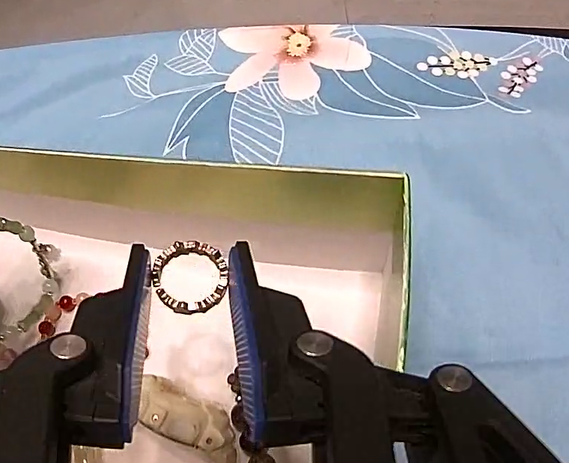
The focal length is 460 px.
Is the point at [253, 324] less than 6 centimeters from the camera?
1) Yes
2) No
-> 2
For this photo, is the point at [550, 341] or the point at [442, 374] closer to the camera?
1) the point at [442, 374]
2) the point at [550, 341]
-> 1
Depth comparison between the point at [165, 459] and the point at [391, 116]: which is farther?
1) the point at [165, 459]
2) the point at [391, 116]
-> 2
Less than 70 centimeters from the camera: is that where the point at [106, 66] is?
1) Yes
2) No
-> 1
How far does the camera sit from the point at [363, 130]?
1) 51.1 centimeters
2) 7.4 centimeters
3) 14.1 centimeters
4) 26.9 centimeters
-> 4
